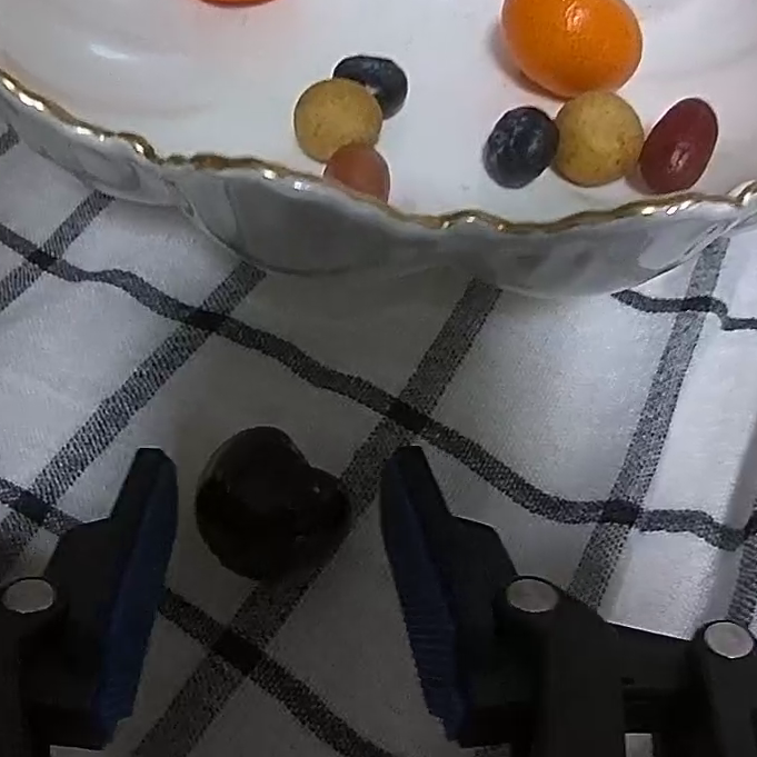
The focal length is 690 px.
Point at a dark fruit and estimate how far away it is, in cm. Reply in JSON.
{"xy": [270, 513], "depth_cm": 11.4}
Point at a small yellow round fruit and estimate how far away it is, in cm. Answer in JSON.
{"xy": [598, 126], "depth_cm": 16.3}
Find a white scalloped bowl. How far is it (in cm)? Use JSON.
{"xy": [159, 96], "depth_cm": 20.3}
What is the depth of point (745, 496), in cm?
12.3
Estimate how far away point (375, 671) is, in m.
0.113
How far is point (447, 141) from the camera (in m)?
0.191
